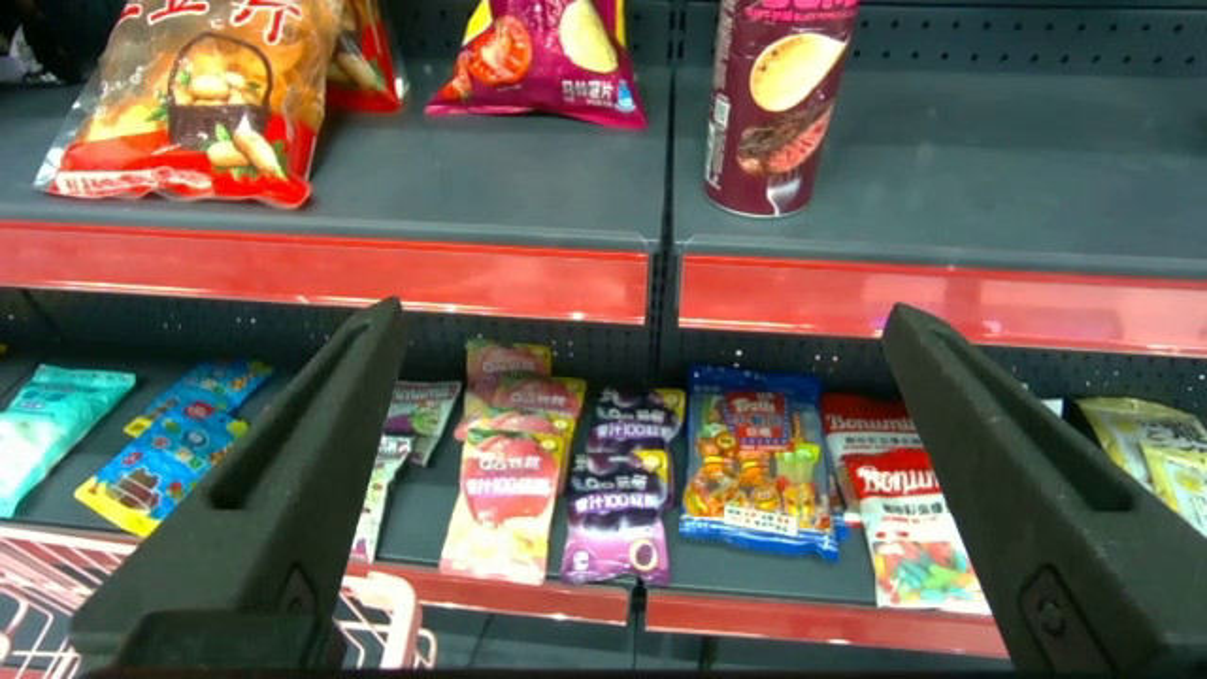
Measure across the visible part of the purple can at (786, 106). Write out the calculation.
True size: about 6.3 cm
Endpoints: (712, 100), (833, 111)
Size in the image = sqrt((833 - 712)^2 + (111 - 100)^2) = 121 px
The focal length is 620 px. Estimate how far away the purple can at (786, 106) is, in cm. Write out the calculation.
Depth = focal length * true size / size in the image = 620 * 6.3 / 121 = 32.3 cm
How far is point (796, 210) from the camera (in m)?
0.35
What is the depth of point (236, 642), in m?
0.06
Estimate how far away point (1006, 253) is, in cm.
31.9
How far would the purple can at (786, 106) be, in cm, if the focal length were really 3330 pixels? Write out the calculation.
Depth = focal length * true size / size in the image = 3330 * 6.3 / 121 = 173.4 cm
